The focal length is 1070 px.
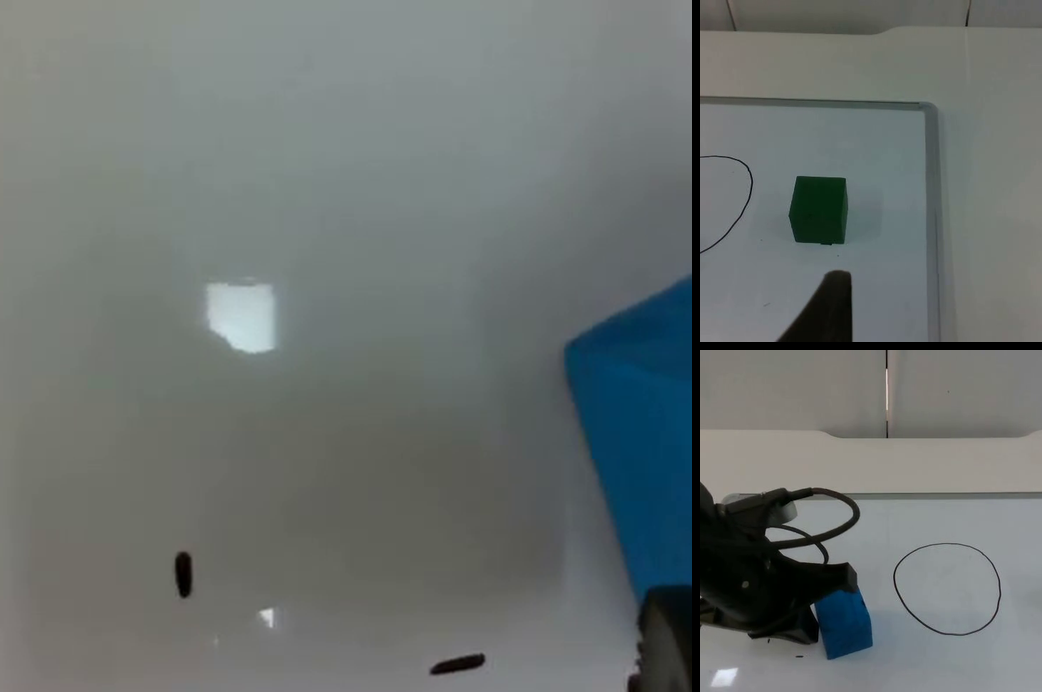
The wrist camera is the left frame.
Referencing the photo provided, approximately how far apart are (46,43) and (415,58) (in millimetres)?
45

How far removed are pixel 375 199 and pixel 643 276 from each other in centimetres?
4.1

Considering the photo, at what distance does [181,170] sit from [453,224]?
3.7cm

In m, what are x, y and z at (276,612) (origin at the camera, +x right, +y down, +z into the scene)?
(-0.009, 0.033, 0.133)

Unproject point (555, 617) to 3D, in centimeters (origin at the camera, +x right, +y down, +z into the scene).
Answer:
(2.9, 3.7, 15.0)

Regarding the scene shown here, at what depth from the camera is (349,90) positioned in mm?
130

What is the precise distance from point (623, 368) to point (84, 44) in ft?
0.235

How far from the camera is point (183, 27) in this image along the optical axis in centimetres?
12.1

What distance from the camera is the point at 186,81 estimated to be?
12.1 cm

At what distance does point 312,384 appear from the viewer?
133 millimetres

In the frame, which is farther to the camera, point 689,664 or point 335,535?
point 335,535

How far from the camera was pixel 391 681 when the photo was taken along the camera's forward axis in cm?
14.1

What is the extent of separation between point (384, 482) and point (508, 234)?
0.119 feet

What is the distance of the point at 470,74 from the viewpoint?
137 mm

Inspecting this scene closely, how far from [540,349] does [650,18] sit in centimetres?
4.6

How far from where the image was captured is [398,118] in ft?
0.438

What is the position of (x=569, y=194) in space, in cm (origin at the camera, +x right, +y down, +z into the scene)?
(3.0, -2.0, 14.5)

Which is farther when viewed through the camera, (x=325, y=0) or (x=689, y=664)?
(x=325, y=0)

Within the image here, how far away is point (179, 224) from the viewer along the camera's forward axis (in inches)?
4.83

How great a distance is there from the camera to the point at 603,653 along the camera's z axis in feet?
0.504

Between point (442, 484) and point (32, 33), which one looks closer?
point (32, 33)
